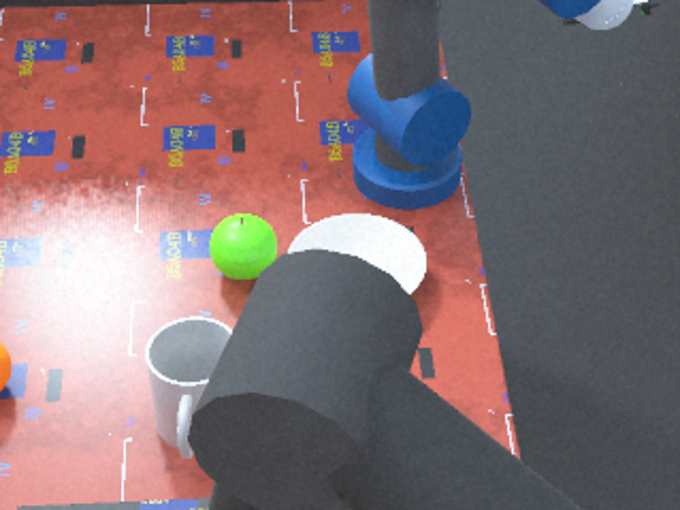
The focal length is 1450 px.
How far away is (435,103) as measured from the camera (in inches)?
58.35

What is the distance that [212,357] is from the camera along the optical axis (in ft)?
4.447

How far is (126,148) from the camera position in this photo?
164.2cm

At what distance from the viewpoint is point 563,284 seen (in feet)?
7.644

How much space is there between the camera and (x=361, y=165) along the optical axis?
5.136ft

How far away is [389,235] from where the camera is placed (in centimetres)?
151.2

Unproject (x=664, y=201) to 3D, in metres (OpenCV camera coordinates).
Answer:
(0.563, -0.093, 2.476)

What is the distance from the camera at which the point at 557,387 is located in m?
2.171

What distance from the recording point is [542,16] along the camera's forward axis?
2881mm

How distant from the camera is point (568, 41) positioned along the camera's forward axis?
281.8 cm
